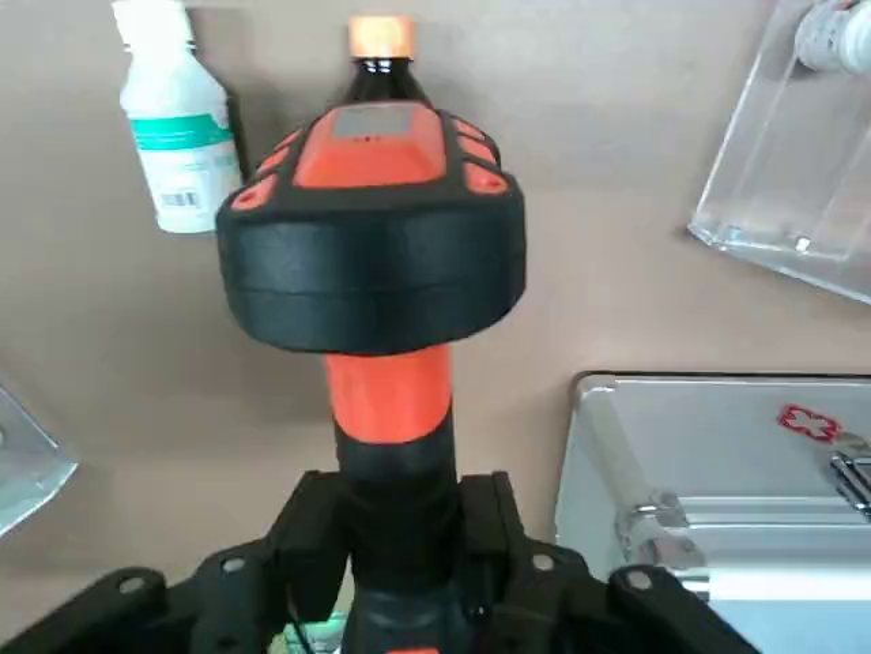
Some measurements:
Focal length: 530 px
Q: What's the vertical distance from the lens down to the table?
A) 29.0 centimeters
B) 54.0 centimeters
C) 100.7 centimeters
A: A
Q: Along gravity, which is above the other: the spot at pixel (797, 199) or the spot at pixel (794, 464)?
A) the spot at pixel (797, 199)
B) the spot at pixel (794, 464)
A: B
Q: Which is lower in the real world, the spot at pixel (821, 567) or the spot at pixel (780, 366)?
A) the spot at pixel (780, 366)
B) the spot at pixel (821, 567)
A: A
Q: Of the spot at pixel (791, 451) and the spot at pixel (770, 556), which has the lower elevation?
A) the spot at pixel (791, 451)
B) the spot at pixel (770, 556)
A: A
